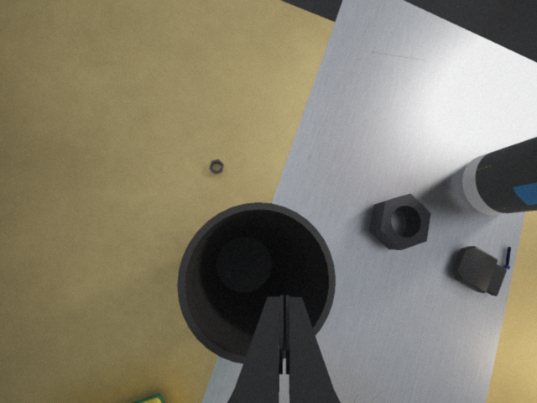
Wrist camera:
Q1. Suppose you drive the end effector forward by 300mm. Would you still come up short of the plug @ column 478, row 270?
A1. no

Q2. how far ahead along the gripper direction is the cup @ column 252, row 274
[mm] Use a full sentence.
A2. The approach depth from the fingertips to the cup @ column 252, row 274 is about 101mm.

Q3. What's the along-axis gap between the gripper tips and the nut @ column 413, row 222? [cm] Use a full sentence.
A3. The axial distance from the jaws to the nut @ column 413, row 222 is 13.9cm.

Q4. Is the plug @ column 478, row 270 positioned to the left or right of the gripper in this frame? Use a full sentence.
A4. Aligning the TCP with the plug @ column 478, row 270 requires a shift to the right.

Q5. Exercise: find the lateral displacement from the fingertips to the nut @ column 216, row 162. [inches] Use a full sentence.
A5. The lateral offset of the nut @ column 216, row 162 from the gripper fingertips is 2.0in left.

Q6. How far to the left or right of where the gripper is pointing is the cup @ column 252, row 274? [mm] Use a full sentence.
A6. The lateral move that lines the hand up with the cup @ column 252, row 274 is 24mm left.

